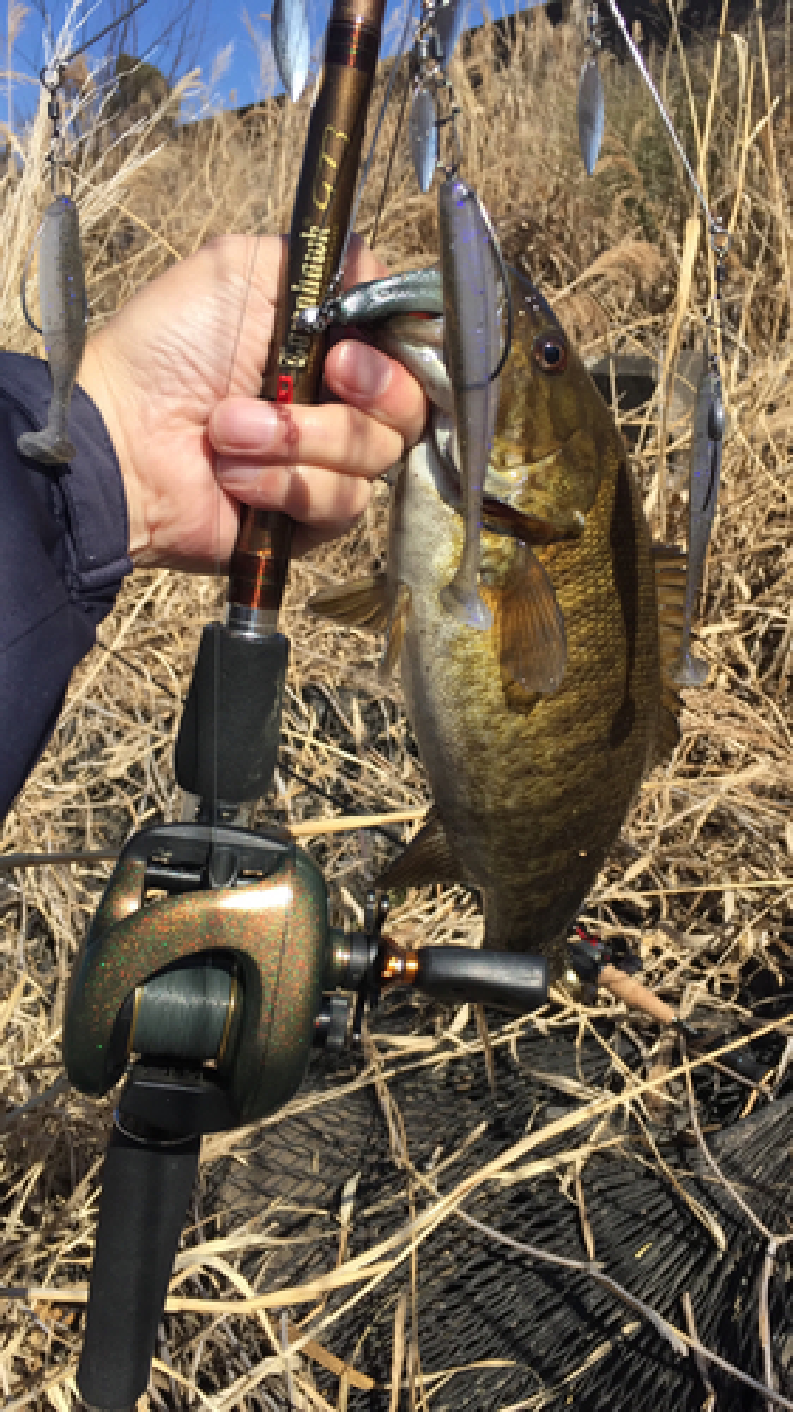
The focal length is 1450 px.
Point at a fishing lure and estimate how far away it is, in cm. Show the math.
Pixel: (57, 295)
Endpoints: (55, 464), (60, 63)
Span in the image = sqrt((60 - 55)**2 + (464 - 63)**2) = 401 px
Real span ~ 9.1 cm
Distance = focal length * real span / span in the image = 1450 * 9.1 / 401 = 32.9 cm
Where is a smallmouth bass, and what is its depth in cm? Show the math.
Pixel: (543, 650)
Endpoints: (515, 272), (526, 950)
Span in the image = sqrt((526 - 515)**2 + (950 - 272)**2) = 678 px
Real span ~ 22.0 cm
Distance = focal length * real span / span in the image = 1450 * 22.0 / 678 = 47.1 cm
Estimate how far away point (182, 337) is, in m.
0.470
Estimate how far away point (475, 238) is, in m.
0.296
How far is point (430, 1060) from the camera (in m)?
0.630
